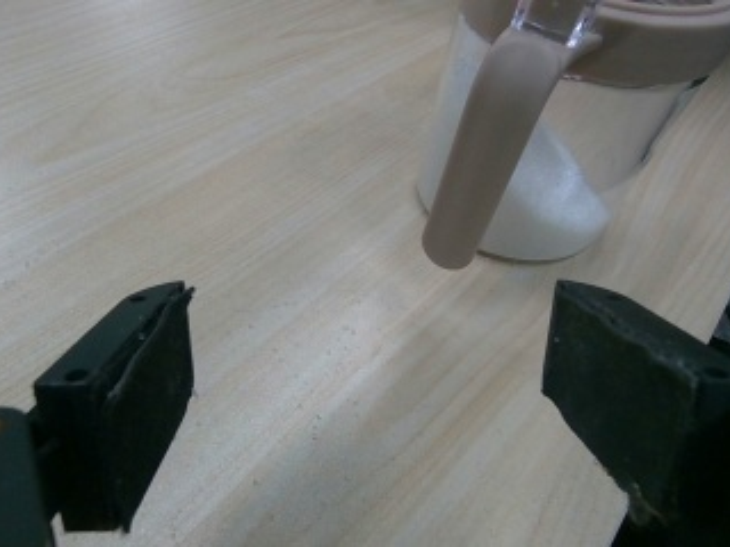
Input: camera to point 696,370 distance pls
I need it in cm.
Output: Roughly 7 cm.
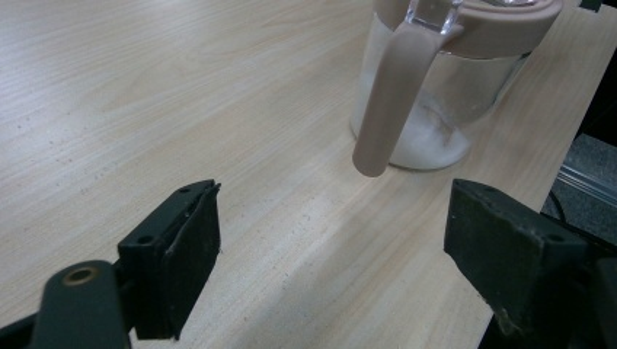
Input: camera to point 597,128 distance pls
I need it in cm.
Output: Roughly 100 cm.
